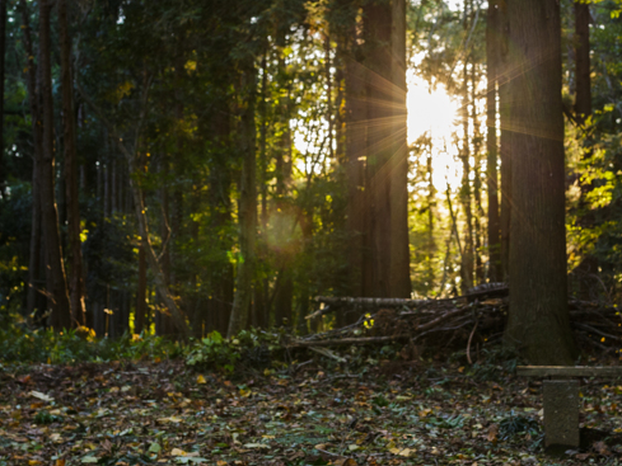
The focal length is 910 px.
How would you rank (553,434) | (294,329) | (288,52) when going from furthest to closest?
(288,52), (294,329), (553,434)

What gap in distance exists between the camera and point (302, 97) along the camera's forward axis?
21463mm

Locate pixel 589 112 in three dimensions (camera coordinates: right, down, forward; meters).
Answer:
(6.12, -2.65, 19.68)

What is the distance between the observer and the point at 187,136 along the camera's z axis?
16.1 m

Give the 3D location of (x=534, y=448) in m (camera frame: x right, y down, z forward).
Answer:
(1.47, 1.41, 6.03)

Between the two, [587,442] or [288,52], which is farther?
[288,52]

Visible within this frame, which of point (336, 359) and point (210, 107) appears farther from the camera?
point (210, 107)

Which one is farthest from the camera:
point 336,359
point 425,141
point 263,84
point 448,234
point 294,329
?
point 448,234

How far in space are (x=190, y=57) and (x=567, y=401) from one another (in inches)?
366

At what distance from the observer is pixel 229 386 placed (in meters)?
9.02

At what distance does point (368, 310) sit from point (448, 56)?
57.7ft

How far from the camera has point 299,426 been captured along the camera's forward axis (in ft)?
22.9

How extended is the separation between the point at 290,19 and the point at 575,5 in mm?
9799

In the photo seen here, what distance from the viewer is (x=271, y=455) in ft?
19.6

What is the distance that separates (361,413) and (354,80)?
276 inches

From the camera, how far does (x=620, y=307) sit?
10436 millimetres

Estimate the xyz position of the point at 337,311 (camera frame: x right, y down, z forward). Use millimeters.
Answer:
(354, 1018, 11951)

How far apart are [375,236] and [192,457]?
7.70 metres

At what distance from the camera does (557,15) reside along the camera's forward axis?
9736mm

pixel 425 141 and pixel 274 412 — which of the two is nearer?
pixel 274 412

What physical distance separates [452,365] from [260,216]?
14.3 m

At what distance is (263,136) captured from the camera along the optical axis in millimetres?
22014

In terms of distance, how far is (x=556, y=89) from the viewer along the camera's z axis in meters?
9.54
